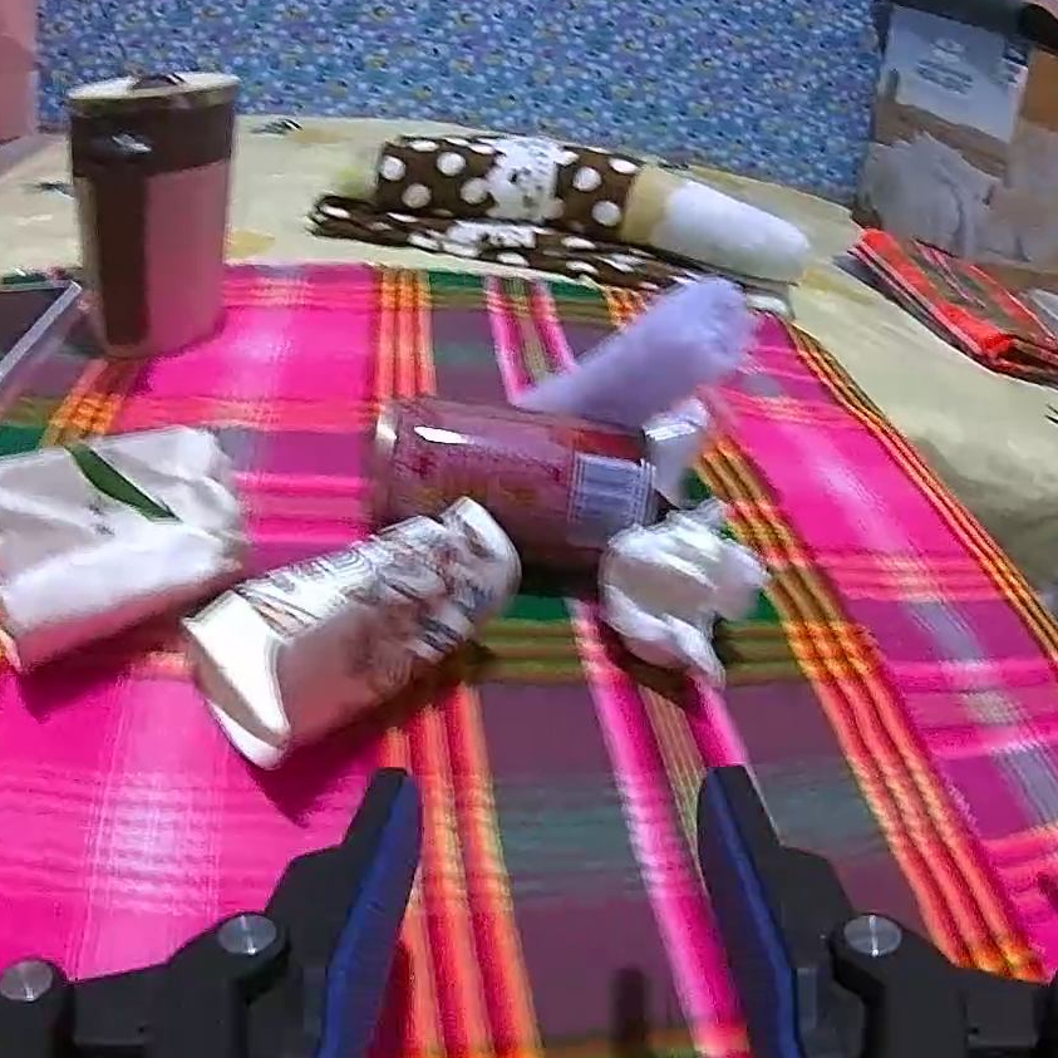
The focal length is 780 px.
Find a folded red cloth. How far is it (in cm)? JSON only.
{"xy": [968, 308], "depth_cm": 87.4}
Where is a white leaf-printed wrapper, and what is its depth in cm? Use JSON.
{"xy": [102, 527], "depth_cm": 18.8}
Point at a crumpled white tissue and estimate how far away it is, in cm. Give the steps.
Pixel: (679, 590)
Edges: (643, 661), (713, 503)
Size in the image = √((713 − 643)² + (661 − 503)²) = 173 px
Physical size ≈ 5.1 cm
Depth = focal length × physical size ÷ size in the image = 780 × 5.1 ÷ 173 = 23.0 cm
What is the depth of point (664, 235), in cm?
71.5
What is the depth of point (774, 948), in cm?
7.8
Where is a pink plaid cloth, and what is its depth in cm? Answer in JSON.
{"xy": [127, 854], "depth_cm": 15.7}
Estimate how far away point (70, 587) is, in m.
0.175
